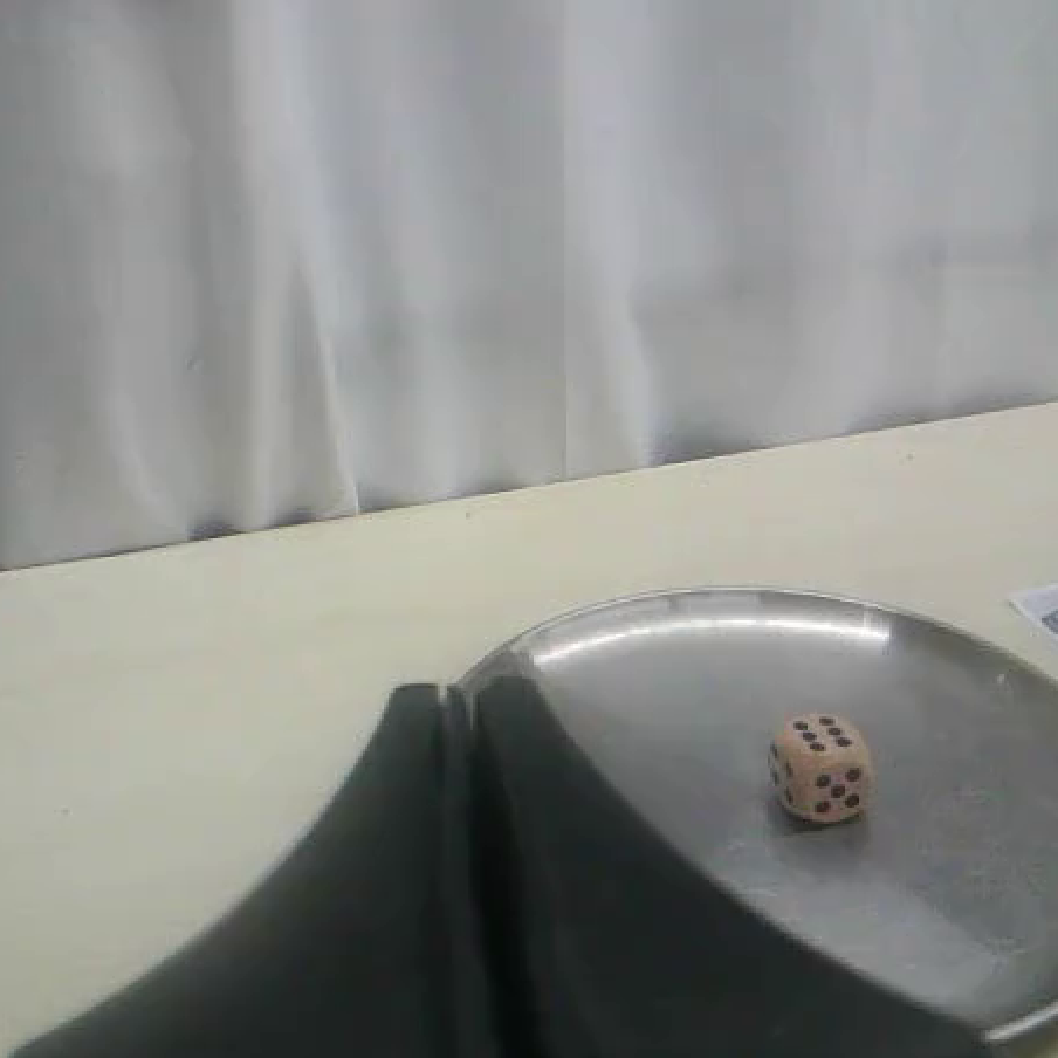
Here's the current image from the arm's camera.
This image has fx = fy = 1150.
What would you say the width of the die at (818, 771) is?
3.2cm
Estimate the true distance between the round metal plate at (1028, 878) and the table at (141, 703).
36.7cm
